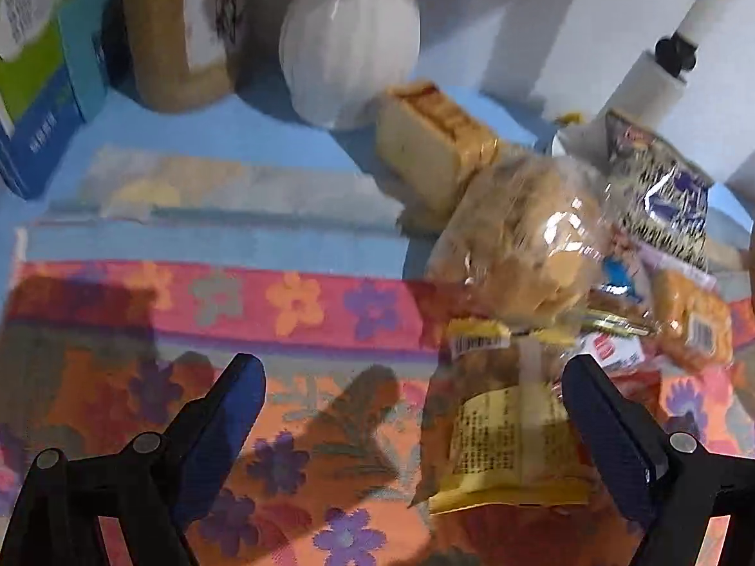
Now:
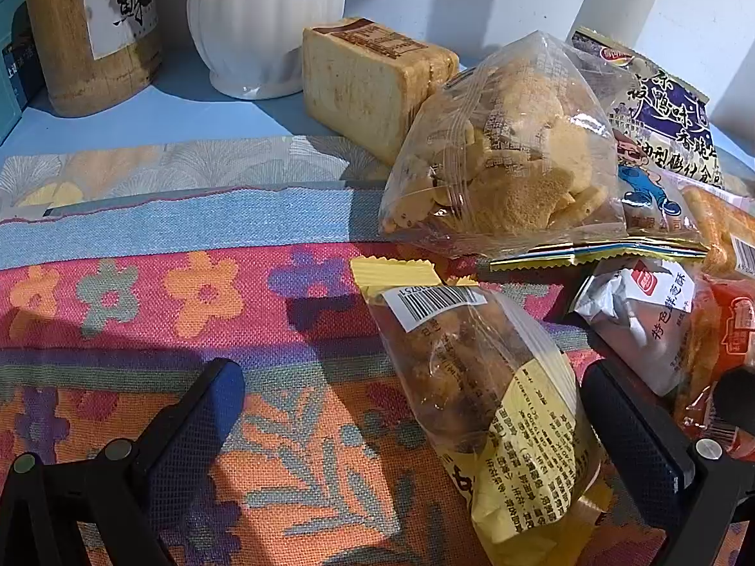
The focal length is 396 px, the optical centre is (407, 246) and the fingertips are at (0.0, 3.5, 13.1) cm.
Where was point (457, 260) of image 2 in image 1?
[475, 315]
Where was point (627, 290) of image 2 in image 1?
[589, 352]
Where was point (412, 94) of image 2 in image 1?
[465, 168]
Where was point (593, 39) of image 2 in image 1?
[623, 119]
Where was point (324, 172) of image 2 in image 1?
[387, 214]
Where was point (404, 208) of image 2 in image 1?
[445, 269]
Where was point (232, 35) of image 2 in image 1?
[319, 80]
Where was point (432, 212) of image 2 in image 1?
[464, 279]
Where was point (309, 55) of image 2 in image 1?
[385, 110]
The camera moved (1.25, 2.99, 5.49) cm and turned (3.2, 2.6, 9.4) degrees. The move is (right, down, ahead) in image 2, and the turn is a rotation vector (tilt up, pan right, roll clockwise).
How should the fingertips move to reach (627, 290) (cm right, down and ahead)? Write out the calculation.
Match in image 1: (589, 352)
Lens distortion: too large to triangulate
Depth ≈ 12.8 cm
Right of the camera ≈ 8.0 cm
Down from the camera ≈ 1.6 cm
From the fingertips = (right, down, depth) - fingertips = (8.0, 1.6, 12.8) - (0.0, 3.5, 13.1) = (8.0, -1.9, -0.3) cm
Between the fingers? no
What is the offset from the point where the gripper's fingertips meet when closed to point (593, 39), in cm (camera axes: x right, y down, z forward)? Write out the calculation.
Match in image 1: (623, 119)
Lens distortion: too large to triangulate
Depth ≈ 20.9 cm
Right of the camera ≈ 12.0 cm
Down from the camera ≈ -13.4 cm
From the fingertips = (right, down, depth) - fingertips = (12.0, -13.4, 20.9) - (0.0, 3.5, 13.1) = (12.0, -16.9, 7.8) cm
Between the fingers? no
